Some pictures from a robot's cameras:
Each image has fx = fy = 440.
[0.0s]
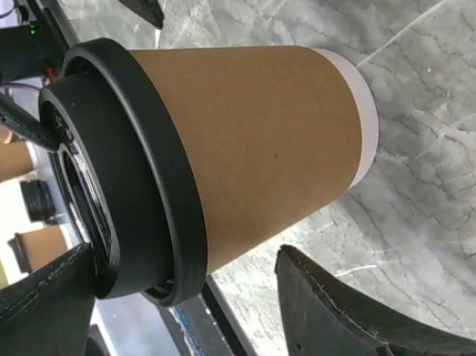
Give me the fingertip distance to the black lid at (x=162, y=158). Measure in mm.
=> 52 mm
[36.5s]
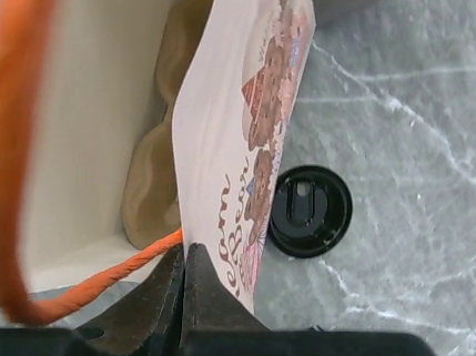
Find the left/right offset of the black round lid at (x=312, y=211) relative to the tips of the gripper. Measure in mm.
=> right: 110 mm
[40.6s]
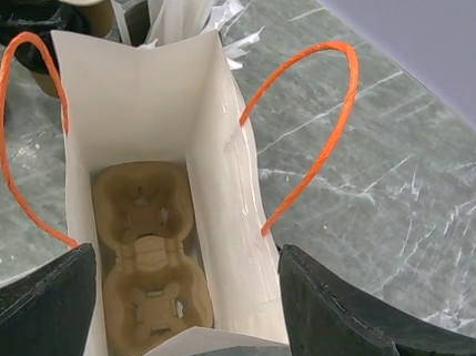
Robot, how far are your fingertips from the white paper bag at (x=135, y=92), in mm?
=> 221 mm
